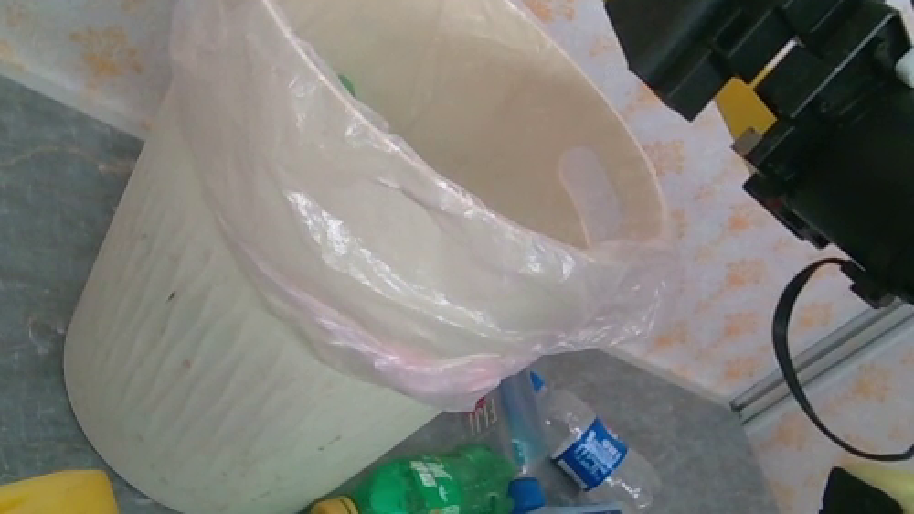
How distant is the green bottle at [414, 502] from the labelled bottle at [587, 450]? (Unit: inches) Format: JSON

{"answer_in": 8.7}

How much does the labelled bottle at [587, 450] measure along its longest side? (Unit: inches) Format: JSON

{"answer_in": 4.9}

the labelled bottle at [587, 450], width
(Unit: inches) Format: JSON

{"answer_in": 2.2}

